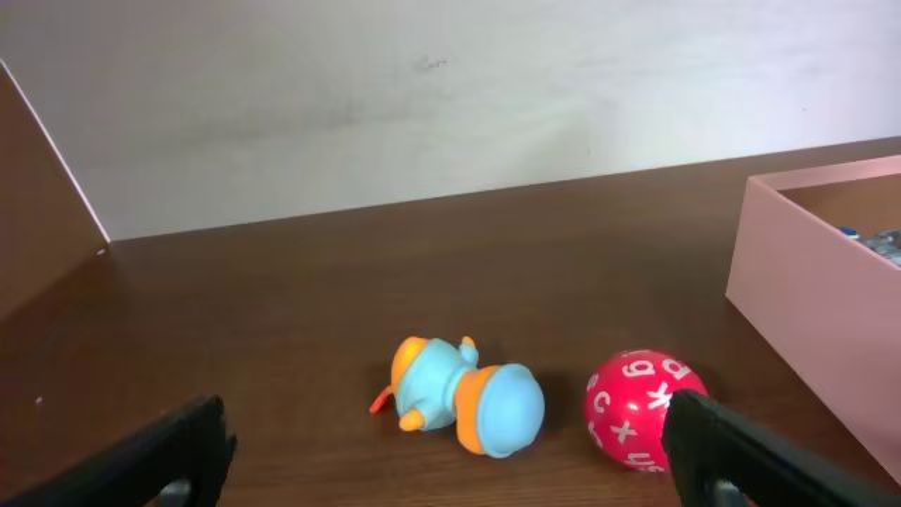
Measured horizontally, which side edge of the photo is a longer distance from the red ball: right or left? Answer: left
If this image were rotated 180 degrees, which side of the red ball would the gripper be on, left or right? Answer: right
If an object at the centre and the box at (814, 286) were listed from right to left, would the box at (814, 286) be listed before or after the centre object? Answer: before
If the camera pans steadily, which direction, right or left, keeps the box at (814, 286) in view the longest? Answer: right
